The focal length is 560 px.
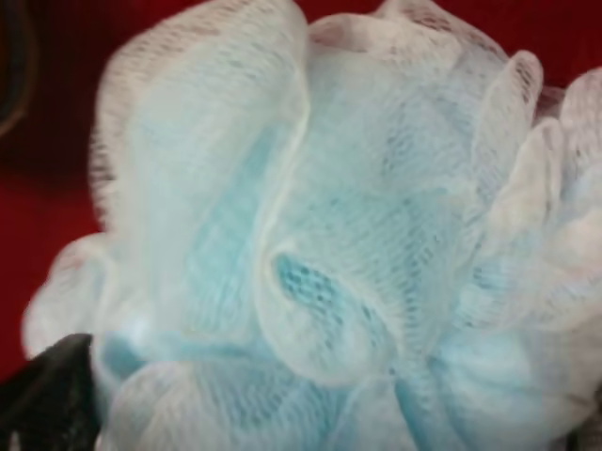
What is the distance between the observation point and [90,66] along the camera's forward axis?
0.619ft

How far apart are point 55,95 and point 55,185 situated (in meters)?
0.031

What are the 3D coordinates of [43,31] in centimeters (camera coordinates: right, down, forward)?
(-8.3, -6.5, 18.7)

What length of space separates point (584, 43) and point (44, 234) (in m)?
0.188

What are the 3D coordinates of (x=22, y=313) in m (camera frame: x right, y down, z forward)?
(-0.104, 0.031, 0.214)

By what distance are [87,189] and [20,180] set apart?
25 millimetres

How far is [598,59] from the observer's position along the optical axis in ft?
0.553

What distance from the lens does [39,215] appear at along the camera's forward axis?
204 millimetres

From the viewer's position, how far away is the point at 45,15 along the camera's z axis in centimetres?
18.6

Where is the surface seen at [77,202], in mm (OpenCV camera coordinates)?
(-78, -10, 201)

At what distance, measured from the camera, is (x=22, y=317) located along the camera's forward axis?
8.45 inches

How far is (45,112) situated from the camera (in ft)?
0.637

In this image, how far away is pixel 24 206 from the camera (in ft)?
0.668

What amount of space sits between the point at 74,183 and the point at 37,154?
0.053 ft

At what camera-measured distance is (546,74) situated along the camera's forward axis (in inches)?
6.72

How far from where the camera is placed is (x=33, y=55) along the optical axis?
180 millimetres
